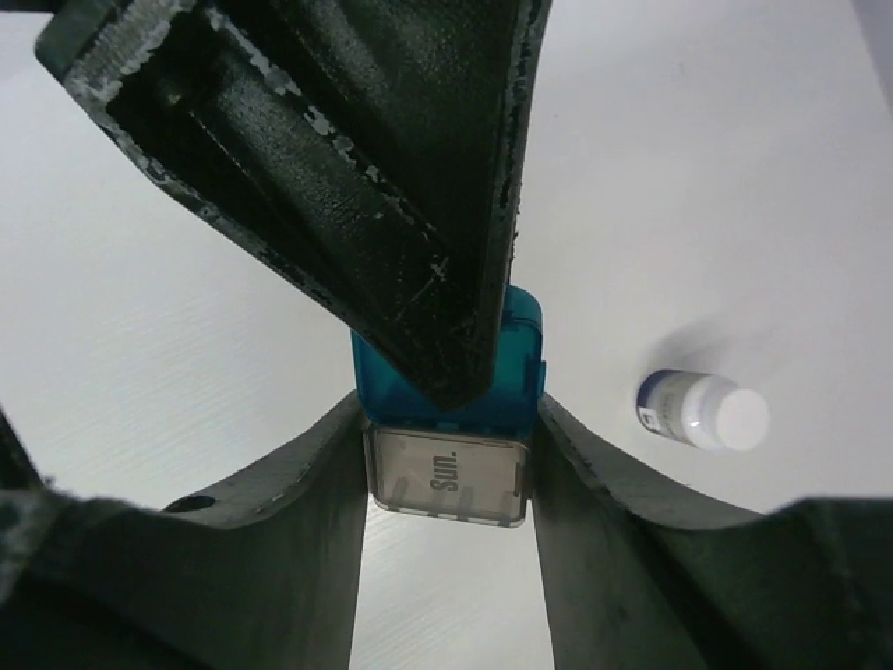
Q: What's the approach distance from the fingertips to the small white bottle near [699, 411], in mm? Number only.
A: 101
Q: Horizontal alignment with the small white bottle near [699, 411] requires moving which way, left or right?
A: right
